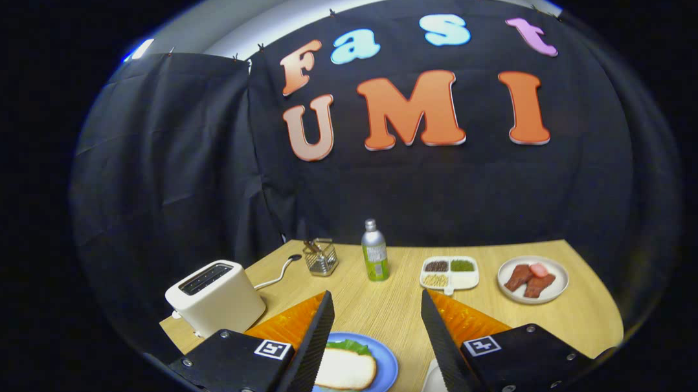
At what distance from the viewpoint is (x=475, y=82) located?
0.522 m

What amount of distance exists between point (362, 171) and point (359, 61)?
0.550 m

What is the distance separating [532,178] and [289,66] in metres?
1.276

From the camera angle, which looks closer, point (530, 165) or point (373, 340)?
point (373, 340)

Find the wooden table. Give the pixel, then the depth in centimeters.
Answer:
[384, 309], 42.3 centimeters

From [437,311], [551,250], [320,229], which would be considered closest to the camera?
[437,311]

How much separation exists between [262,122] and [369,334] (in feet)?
4.175

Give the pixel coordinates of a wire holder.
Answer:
(321,255)

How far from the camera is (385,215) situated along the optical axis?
2.812 ft

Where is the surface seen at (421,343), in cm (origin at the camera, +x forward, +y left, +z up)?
(29.1, -12.7, -32.4)

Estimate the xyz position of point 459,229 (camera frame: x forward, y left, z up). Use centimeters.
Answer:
(70.1, -40.7, -14.0)

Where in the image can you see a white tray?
(435, 387)

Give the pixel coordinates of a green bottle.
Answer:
[375,251]

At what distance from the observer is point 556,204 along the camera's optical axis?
0.469m

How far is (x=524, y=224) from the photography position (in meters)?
0.557

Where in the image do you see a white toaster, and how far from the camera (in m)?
[215,296], 0.321 m

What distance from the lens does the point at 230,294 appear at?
35.8 cm

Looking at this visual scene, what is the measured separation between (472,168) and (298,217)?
919 mm

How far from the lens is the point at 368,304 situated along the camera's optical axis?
451 millimetres

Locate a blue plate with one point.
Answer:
[387, 371]

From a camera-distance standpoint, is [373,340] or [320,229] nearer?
[373,340]

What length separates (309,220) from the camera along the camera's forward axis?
1133 millimetres

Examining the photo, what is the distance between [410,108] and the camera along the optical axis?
2.204 feet
